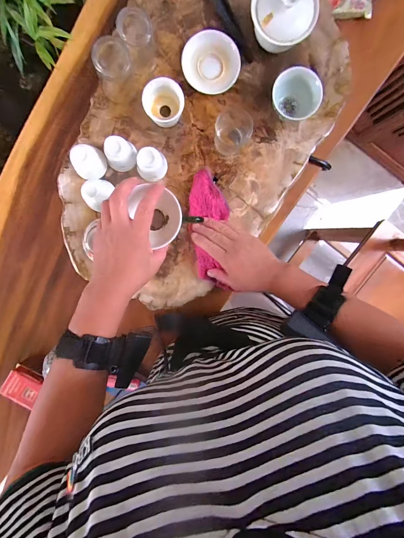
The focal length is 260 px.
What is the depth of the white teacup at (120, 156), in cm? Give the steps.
Opposite edges: (120, 136), (120, 172)
Actual size ≈ 5.8 cm
Apparent size = 172 − 136 = 36 px
Depth = focal length × actual size ÷ apparent size = 260 × 5.8 ÷ 36 = 41.9 cm
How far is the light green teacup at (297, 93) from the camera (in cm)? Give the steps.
Opposite edges: (297, 65), (297, 121)
Actual size ≈ 8.9 cm
Apparent size = 121 − 65 = 56 px
Depth = focal length × actual size ÷ apparent size = 260 × 8.9 ÷ 56 = 41.3 cm
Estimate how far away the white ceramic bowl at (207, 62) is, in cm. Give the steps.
Opposite edges: (210, 29), (210, 95)
Actual size ≈ 10.7 cm
Apparent size = 95 − 29 = 66 px
Depth = focal length × actual size ÷ apparent size = 260 × 10.7 ÷ 66 = 42.2 cm
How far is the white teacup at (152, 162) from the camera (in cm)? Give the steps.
Opposite edges: (151, 146), (151, 182)
Actual size ≈ 5.8 cm
Apparent size = 182 − 146 = 36 px
Depth = focal length × actual size ÷ apparent size = 260 × 5.8 ÷ 36 = 41.9 cm
